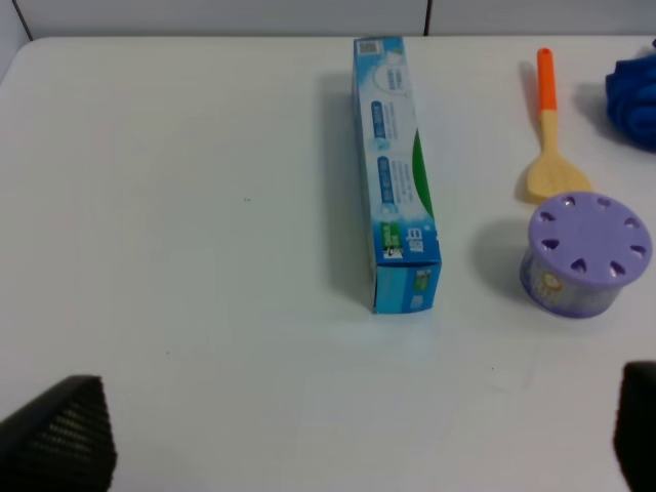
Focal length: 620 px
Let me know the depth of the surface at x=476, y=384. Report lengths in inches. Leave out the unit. 15.8
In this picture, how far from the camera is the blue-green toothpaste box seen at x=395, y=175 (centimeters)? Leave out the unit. 44.0
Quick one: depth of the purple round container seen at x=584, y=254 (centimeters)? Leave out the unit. 40.3
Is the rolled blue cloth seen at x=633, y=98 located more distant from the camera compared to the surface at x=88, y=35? no
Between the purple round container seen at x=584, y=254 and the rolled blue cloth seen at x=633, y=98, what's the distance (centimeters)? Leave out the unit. 18.8
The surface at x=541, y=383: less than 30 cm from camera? no
